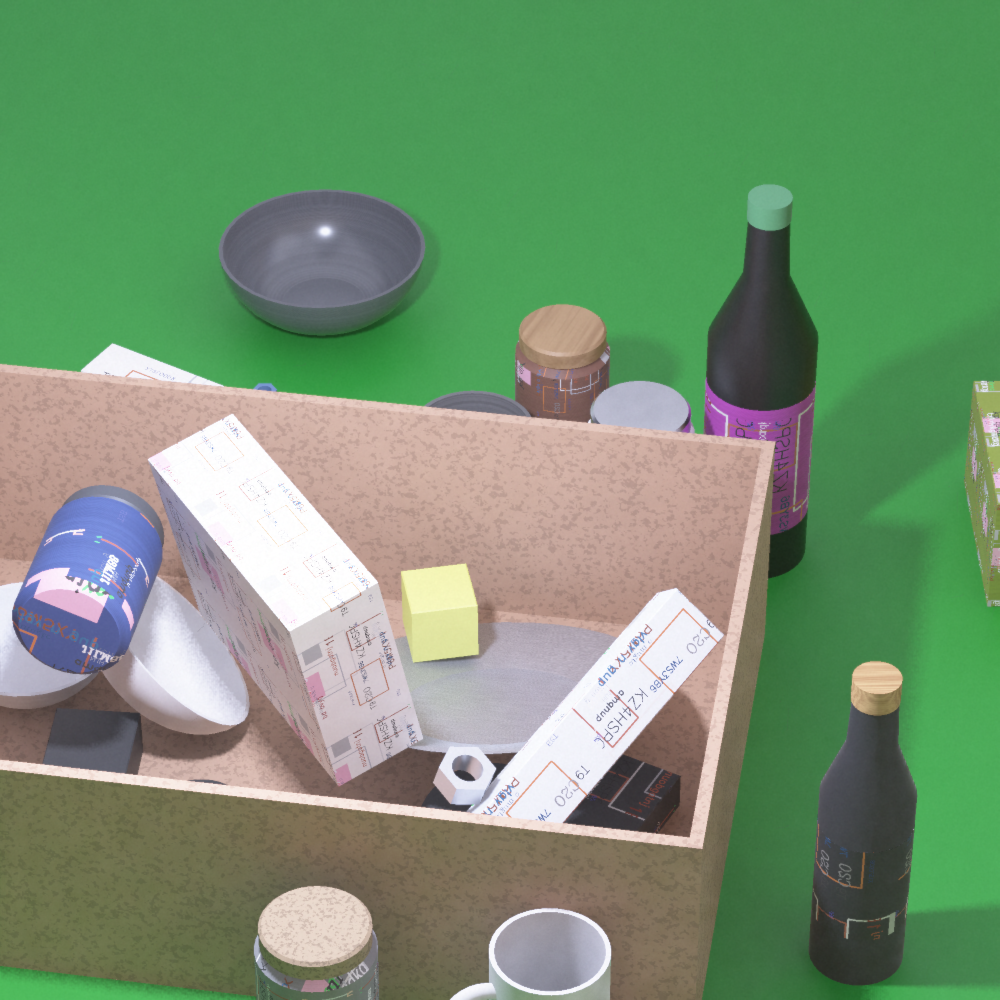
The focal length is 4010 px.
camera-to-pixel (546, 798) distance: 2.5 m
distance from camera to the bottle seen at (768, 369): 2.7 m
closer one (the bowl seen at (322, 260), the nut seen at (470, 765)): The nut
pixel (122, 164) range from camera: 3.2 m
